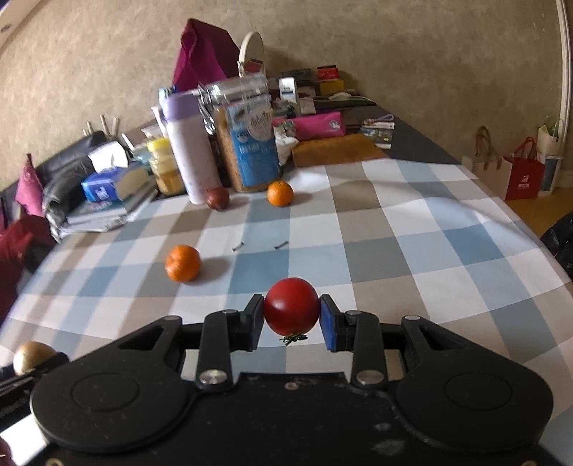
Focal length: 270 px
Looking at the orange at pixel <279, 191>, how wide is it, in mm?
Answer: 38 mm
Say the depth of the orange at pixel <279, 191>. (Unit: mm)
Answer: Estimated at 377 mm.
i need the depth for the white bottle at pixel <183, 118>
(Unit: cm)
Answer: Depth: 35.7 cm.
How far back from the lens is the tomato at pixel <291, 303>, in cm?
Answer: 12.5 cm or so.
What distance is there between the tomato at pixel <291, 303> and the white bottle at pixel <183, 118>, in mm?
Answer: Roughly 354 mm.
